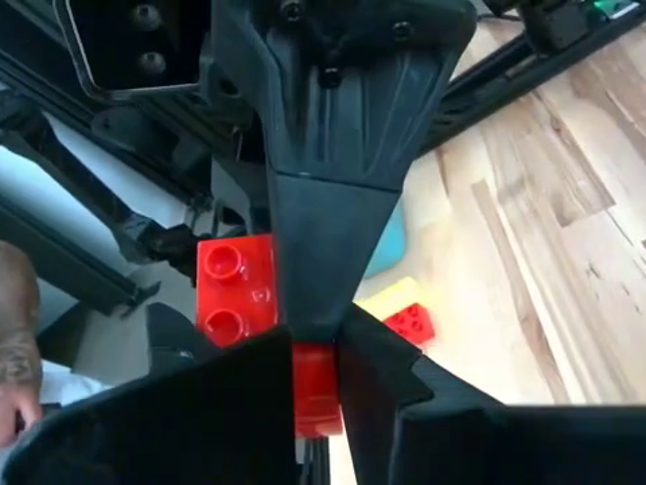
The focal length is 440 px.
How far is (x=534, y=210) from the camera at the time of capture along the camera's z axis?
422 mm

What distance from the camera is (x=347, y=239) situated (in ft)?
0.316

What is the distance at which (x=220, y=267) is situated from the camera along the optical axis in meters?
0.104

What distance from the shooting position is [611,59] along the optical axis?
44.6 cm

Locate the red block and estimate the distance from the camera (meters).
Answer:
[315,385], 0.098 meters

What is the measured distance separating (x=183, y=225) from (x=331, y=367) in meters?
0.669

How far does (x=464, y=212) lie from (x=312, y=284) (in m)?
0.412

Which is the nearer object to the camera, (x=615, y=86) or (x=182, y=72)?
(x=182, y=72)

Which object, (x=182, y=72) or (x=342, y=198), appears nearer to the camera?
(x=342, y=198)

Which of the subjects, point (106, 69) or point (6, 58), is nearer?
point (106, 69)

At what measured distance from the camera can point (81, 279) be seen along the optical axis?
9.916 feet

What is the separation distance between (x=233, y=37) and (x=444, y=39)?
1.93 inches

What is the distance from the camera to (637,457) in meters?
0.036

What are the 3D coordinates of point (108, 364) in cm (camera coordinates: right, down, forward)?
(-146.9, 83.3, 287.6)

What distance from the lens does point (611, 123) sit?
0.414m

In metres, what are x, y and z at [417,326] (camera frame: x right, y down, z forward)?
(0.089, 0.080, 0.420)

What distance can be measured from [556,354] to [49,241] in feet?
10.274

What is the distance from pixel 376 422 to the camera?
0.247 ft
